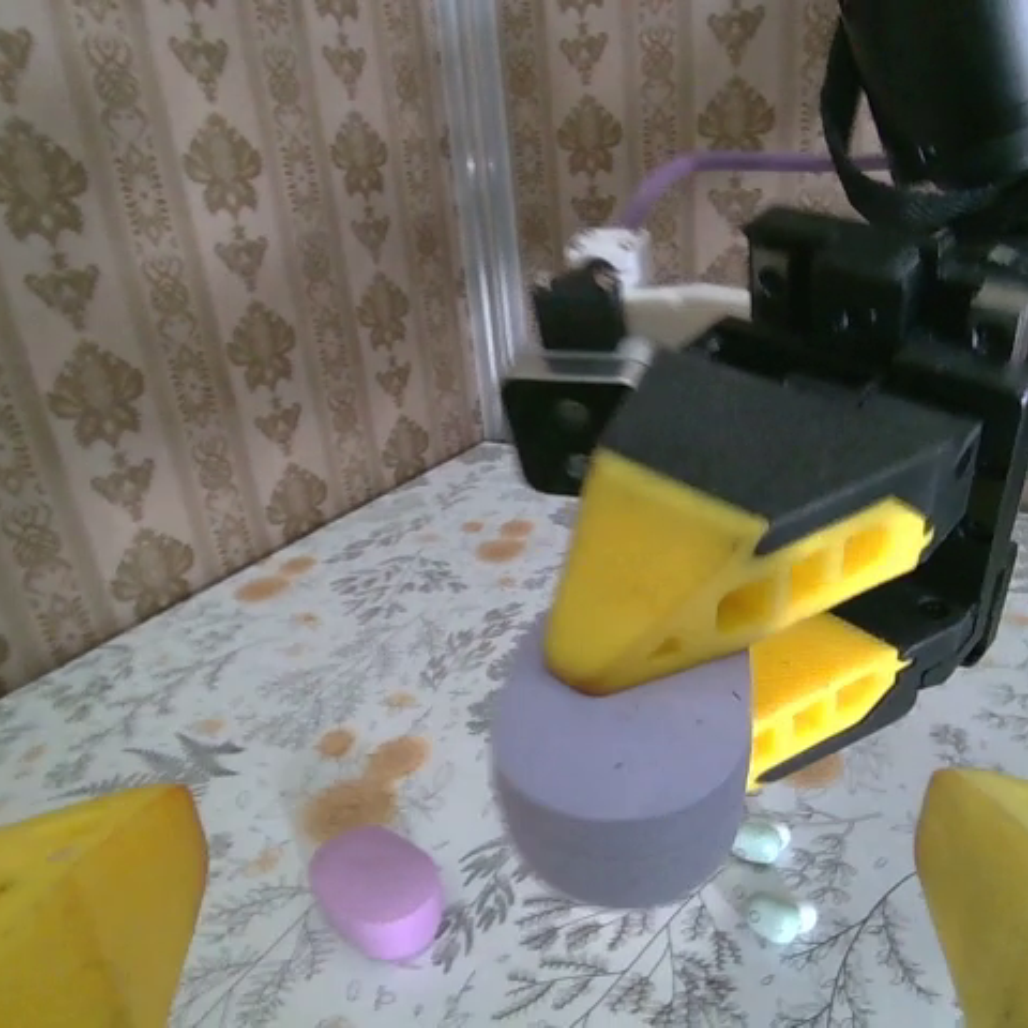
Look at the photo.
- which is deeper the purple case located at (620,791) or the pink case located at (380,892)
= pink case
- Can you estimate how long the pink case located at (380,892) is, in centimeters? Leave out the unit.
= 6.0
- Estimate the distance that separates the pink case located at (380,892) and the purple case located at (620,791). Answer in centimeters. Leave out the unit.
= 24.3
